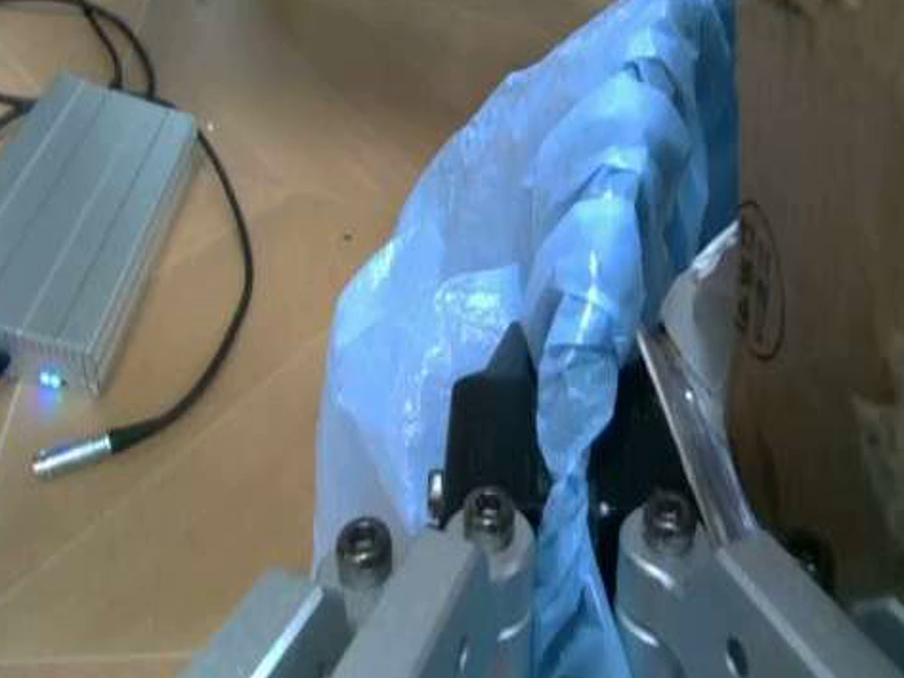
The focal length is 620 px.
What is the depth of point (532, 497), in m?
0.100
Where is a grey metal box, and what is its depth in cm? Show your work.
Pixel: (54, 258)
Edges: (2, 342), (112, 90)
Size in pixels = √((112 − 2)² + (342 − 90)²) = 275 px
Physical size ≈ 24.2 cm
Distance from the camera = focal length × physical size ÷ size in pixels = 620 × 24.2 ÷ 275 = 54.6 cm
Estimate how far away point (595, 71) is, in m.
0.139
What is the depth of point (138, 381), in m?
0.527
